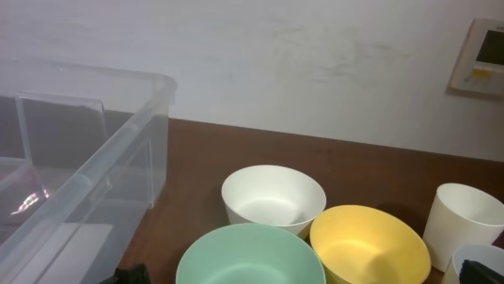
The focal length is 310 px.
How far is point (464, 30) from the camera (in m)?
0.526
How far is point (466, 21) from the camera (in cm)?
51.8
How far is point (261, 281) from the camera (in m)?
0.292
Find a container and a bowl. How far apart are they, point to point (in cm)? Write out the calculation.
Container: pixel (370, 249), depth ≈ 35.1 cm
Bowl: pixel (251, 278), depth ≈ 29.3 cm
Gap across the image ≈ 12.9 cm
Depth gap = 35.1 − 29.3 = 5.8 cm
Distance = √(gap across the image² + depth gap²) = √(12.9² + 5.8²) = 14.1 cm
